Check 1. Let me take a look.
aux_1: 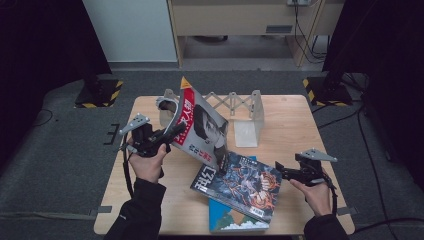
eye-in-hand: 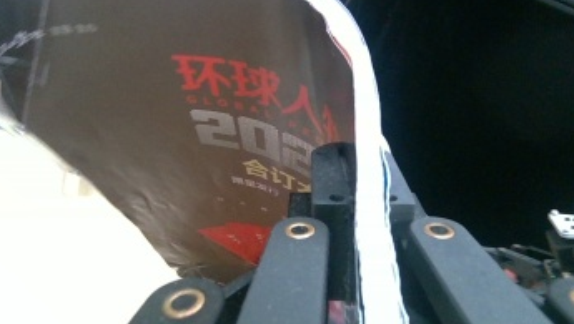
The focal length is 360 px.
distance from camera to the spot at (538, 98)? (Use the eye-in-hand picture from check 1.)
I'd estimate 1047 mm.
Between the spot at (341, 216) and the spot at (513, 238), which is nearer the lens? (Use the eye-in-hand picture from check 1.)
The spot at (341, 216) sits closer.
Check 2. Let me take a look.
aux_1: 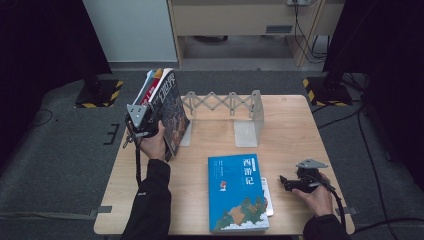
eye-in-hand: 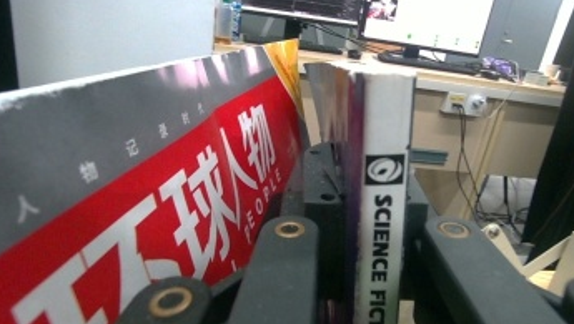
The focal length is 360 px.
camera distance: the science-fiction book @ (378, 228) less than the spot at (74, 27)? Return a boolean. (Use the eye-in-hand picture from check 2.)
true
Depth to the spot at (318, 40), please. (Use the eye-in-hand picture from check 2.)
1991 mm, roughly.
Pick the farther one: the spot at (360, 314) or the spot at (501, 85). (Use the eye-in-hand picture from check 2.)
the spot at (501, 85)
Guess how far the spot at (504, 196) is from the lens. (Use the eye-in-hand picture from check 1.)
I'd say 1158 mm.
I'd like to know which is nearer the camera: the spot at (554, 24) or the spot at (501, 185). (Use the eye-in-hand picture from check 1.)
The spot at (554, 24) is nearer the lens.
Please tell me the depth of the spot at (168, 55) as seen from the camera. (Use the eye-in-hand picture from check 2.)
The depth is 1338 mm.
